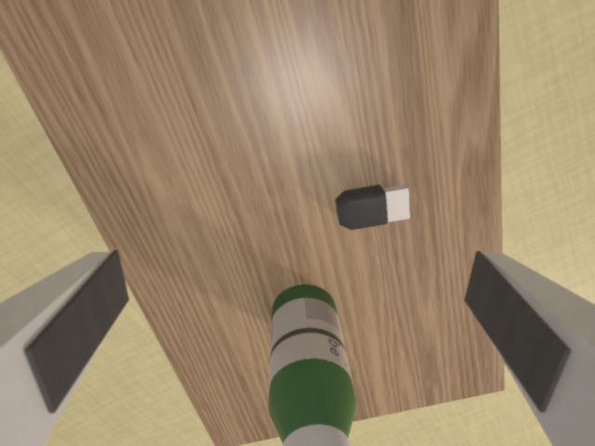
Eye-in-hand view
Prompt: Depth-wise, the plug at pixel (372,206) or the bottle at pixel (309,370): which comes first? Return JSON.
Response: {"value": "bottle"}

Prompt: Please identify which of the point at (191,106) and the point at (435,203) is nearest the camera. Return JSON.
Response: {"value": "point at (191,106)"}

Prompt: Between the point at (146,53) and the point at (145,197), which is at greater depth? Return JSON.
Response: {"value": "point at (145,197)"}

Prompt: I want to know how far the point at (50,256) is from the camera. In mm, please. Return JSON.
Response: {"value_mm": 228}

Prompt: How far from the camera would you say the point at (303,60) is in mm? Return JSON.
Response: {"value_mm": 186}

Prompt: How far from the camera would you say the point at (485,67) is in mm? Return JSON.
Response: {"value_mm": 191}

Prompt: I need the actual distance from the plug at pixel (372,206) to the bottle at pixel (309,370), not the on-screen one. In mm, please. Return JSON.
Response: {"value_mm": 91}

